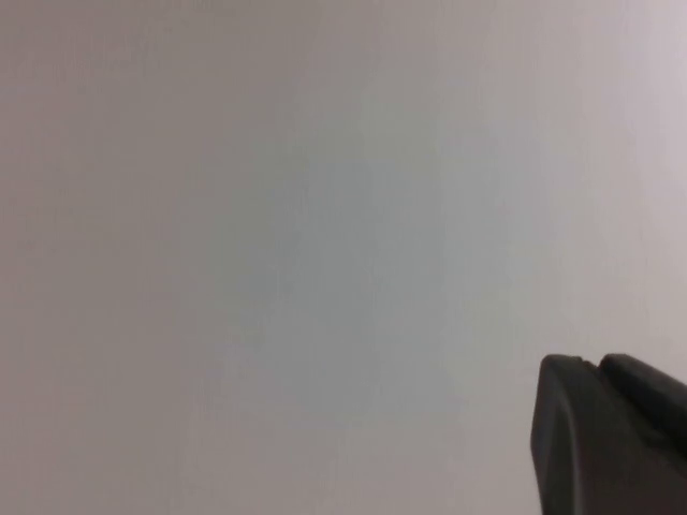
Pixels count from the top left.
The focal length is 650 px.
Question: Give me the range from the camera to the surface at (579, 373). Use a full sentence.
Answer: The camera is separated from the surface at (579, 373) by 10.6 cm.

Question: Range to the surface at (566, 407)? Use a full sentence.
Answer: Measured from the camera, the surface at (566, 407) is 9.7 cm away.

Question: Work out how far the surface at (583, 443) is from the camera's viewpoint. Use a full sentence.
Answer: The depth of the surface at (583, 443) is 8.7 cm.

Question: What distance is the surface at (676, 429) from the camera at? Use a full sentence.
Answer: The distance between the lens and the surface at (676, 429) is 8.8 cm.

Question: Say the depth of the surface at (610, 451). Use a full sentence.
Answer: The surface at (610, 451) lies at roughly 8.3 cm from the camera.

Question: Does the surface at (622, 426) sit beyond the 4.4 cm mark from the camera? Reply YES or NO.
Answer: YES

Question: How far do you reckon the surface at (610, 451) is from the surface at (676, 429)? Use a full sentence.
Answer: From the surface at (610, 451) to the surface at (676, 429) it is 1.2 cm.

